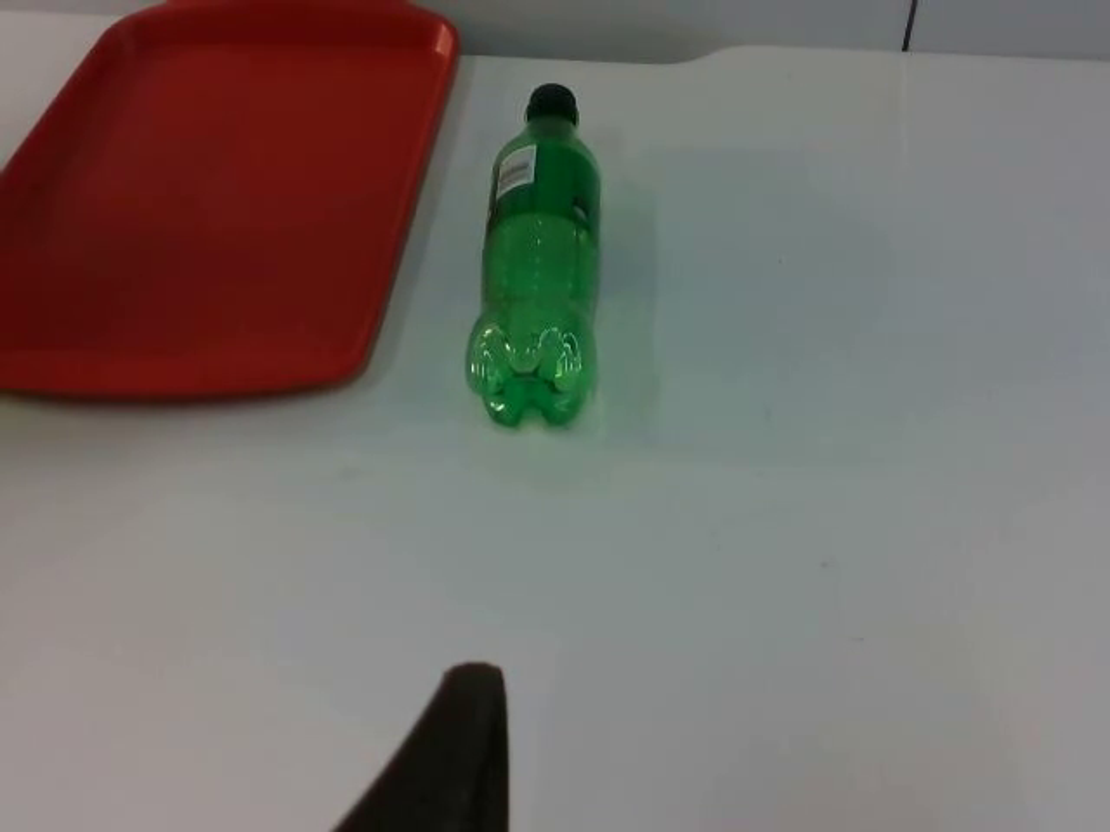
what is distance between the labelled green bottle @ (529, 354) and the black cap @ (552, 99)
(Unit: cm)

20.9 cm.

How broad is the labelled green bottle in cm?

5.7 cm.

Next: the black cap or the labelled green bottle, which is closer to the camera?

The labelled green bottle.

